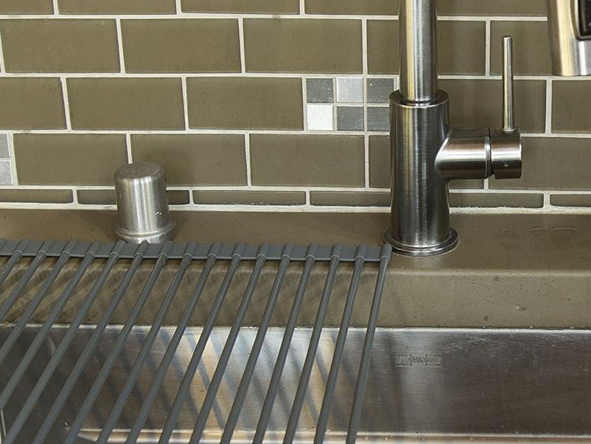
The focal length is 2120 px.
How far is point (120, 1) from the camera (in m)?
1.763
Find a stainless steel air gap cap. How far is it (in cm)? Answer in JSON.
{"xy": [141, 203], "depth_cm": 173.8}
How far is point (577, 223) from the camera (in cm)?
174.9
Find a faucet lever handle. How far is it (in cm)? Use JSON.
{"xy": [508, 84], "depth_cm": 168.2}
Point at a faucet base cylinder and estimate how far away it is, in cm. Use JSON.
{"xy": [419, 177], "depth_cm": 167.3}
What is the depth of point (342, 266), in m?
1.694
